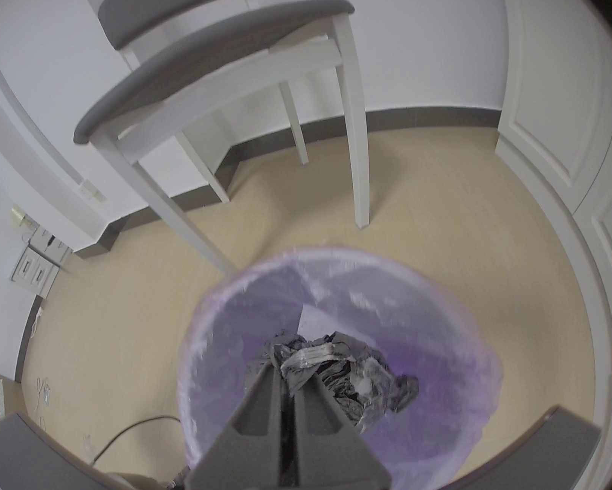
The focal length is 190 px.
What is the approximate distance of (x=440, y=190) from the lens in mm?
492

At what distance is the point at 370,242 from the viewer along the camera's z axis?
17.71 inches

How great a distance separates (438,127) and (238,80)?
86.6 centimetres

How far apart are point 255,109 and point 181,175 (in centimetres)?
38.7

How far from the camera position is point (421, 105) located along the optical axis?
63.2 centimetres

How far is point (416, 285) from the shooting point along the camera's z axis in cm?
13.5

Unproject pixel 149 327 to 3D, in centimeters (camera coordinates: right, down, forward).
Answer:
(-46.1, 24.3, 43.9)

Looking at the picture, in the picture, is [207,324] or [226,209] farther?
[226,209]

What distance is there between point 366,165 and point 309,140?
1.767 ft

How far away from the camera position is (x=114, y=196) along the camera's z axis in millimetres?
643

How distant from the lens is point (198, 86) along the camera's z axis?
0.168 metres

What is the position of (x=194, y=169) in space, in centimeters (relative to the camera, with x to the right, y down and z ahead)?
(-37.4, -26.2, 58.1)

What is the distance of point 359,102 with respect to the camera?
10.06 inches

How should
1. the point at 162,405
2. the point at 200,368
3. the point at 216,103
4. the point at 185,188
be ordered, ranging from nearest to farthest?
1. the point at 200,368
2. the point at 216,103
3. the point at 162,405
4. the point at 185,188

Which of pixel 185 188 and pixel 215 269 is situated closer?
pixel 215 269

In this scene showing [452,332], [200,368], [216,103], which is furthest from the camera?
[216,103]

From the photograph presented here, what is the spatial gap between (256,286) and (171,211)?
208mm

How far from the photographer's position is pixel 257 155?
838 mm

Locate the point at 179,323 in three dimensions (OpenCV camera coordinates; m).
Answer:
(-0.335, 0.208, 0.429)

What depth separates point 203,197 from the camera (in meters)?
0.674

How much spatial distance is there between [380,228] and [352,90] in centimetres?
30.8

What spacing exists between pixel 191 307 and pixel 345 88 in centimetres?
57.5

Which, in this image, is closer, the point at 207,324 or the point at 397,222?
the point at 207,324
